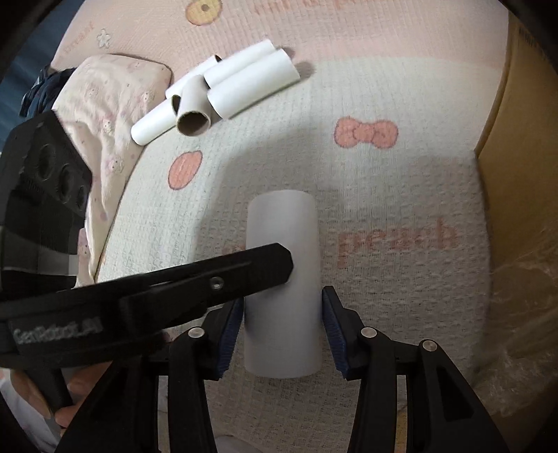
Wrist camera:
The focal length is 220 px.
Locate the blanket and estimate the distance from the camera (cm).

(384, 181), 14.2 centimetres

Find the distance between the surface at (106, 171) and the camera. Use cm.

~24.8 centimetres

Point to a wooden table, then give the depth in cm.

This image doesn't seem to have a wooden table in it.

